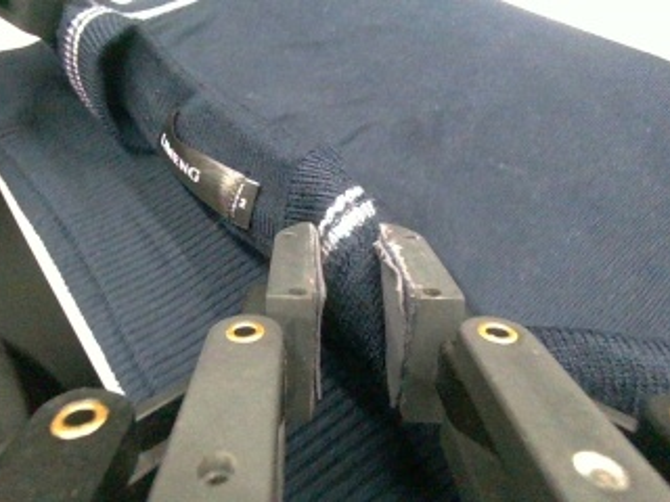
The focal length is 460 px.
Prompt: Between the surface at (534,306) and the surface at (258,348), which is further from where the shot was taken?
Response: the surface at (534,306)

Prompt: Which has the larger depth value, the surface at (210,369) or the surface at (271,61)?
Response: the surface at (271,61)

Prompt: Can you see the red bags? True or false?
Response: false

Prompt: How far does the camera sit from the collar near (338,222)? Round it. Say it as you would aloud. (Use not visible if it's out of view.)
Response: twelve centimetres

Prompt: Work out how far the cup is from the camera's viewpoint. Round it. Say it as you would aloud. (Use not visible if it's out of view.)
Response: not visible

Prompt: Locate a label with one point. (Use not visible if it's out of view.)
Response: (212,170)

